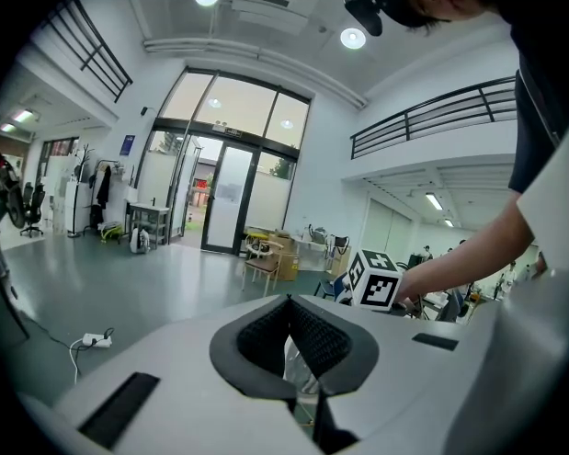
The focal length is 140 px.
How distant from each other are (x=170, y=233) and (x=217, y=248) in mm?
1300

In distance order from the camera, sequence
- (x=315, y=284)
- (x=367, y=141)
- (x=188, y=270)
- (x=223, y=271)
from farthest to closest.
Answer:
1. (x=367, y=141)
2. (x=315, y=284)
3. (x=223, y=271)
4. (x=188, y=270)

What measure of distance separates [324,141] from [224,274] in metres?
4.30

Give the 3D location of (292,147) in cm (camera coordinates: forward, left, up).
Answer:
(364.1, -22.5, 229.2)

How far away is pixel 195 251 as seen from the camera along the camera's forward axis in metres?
3.08

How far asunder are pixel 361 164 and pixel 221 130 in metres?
3.77

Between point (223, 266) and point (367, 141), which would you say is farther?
point (367, 141)

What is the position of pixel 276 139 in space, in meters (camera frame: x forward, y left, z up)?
(3.566, 0.248, 2.518)

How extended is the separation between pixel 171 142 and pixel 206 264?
3174 millimetres

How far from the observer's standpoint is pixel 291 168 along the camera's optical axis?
12.412 ft

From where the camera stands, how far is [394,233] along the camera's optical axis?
516.7cm

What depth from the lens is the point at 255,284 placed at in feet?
7.38

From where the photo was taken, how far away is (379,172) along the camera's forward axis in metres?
2.82

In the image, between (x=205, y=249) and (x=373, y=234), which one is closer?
(x=205, y=249)

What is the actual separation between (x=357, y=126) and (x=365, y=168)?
6.668 ft

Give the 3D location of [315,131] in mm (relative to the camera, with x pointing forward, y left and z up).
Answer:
(3554, -900, 2824)

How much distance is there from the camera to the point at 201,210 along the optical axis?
3783mm

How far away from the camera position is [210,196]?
315.0 cm

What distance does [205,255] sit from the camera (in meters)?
2.97

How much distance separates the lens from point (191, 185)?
3.58m

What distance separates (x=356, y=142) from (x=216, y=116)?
416.6cm

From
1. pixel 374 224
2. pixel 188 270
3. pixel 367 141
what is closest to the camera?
pixel 188 270

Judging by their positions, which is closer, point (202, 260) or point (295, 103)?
point (202, 260)
